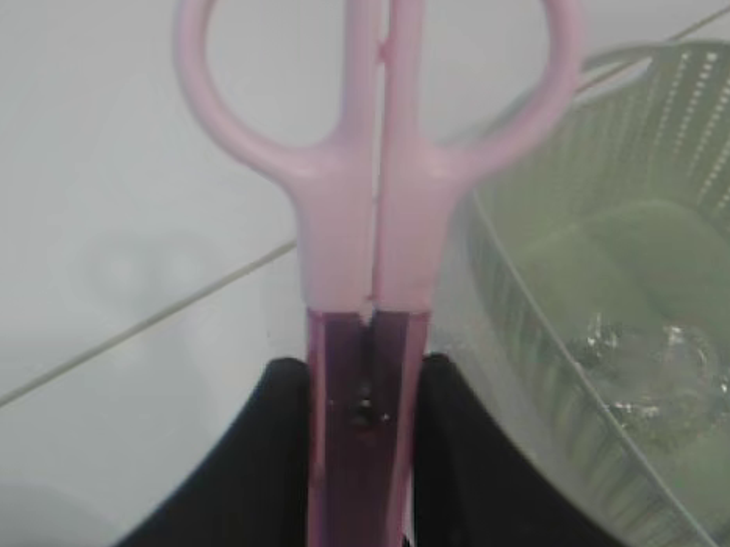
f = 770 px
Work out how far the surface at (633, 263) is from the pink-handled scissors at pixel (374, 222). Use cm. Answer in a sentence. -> The surface at (633, 263) and the pink-handled scissors at pixel (374, 222) sit about 30.2 cm from each other.
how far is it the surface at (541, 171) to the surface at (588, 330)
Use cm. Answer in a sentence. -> The surface at (541, 171) and the surface at (588, 330) sit about 7.6 cm from each other.
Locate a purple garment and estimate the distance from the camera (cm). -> This photo doesn't show any purple garment.
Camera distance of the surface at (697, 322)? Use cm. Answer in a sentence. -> The camera is separated from the surface at (697, 322) by 35.9 cm.
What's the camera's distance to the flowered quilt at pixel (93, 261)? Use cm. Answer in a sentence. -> I can't see the flowered quilt here.
